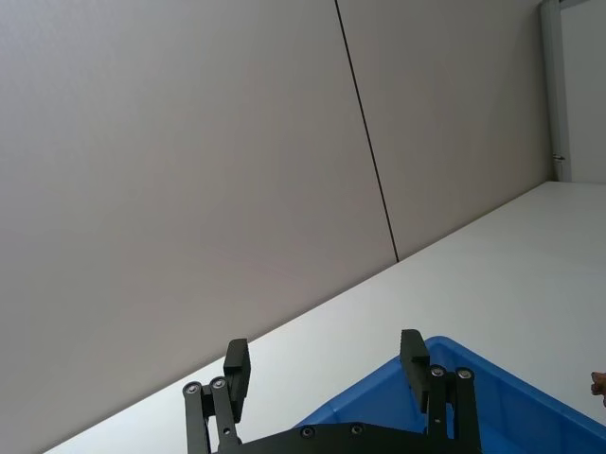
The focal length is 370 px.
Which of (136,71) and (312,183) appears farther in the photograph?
(312,183)

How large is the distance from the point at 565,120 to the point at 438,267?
41.0 centimetres

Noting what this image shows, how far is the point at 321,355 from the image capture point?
1.561 ft

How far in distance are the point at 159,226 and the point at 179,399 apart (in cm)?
22.1

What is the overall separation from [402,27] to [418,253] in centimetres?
37.5

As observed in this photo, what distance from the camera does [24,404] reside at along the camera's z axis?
0.43 metres

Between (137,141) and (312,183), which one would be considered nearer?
(137,141)

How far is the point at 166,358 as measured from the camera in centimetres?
50.2

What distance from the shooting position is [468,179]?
0.70 m

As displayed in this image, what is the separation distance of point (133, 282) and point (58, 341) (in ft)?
0.35

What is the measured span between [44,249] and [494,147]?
74.7 centimetres

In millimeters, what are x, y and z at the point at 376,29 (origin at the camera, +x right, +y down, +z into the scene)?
(110, -294, 568)

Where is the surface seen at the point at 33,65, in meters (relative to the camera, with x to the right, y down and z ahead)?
(-0.290, -0.166, 0.395)

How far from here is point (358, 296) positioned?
1.920 ft

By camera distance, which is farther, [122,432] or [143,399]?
[143,399]

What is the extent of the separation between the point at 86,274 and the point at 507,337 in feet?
1.62

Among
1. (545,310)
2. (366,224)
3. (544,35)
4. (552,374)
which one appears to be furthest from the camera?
(544,35)

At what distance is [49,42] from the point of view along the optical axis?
0.40 meters

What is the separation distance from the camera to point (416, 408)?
0.34 meters

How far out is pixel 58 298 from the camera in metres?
0.43

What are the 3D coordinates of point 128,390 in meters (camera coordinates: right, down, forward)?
(-0.231, 0.222, 0.485)

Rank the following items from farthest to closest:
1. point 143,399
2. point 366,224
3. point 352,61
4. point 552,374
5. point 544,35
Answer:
point 544,35, point 366,224, point 352,61, point 143,399, point 552,374

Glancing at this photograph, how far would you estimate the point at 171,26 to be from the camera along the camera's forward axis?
0.45 meters
